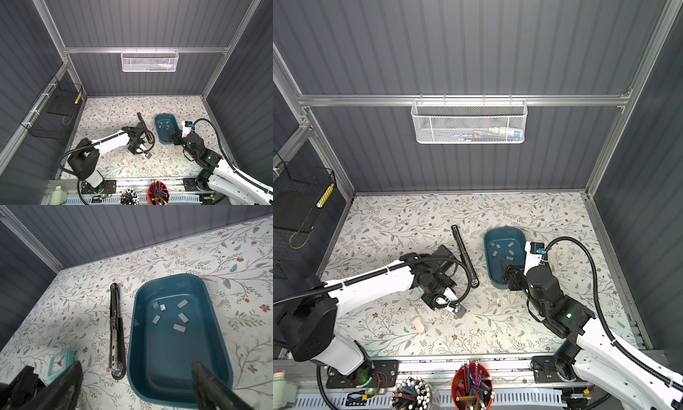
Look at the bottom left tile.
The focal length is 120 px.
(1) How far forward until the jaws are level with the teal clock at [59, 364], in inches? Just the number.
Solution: 6
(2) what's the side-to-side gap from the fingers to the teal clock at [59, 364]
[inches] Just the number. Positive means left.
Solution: +8
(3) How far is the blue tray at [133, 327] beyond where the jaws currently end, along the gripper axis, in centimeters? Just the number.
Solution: 15
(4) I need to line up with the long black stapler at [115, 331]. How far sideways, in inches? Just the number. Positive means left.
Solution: +2
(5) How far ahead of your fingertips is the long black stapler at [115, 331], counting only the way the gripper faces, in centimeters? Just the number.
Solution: 19
